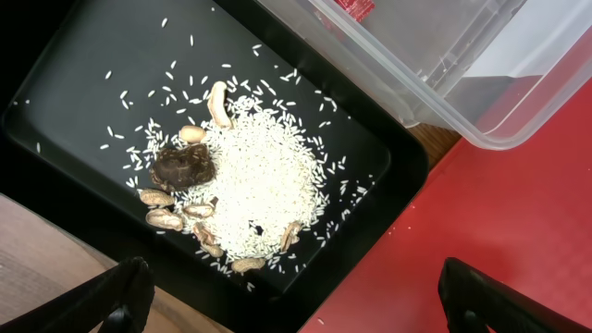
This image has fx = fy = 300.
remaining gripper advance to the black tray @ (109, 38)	15.1 centimetres
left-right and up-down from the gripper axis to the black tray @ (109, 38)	12.8 centimetres to the left; 6.2 centimetres up
